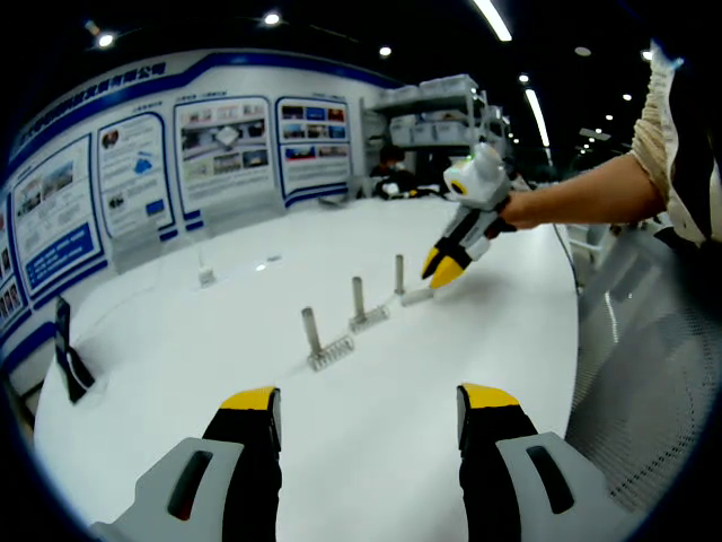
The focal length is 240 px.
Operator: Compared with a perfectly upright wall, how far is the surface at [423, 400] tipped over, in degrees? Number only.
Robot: 90
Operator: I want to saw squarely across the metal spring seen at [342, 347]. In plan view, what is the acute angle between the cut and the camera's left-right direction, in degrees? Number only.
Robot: 51
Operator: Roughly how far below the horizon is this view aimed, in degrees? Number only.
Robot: 24
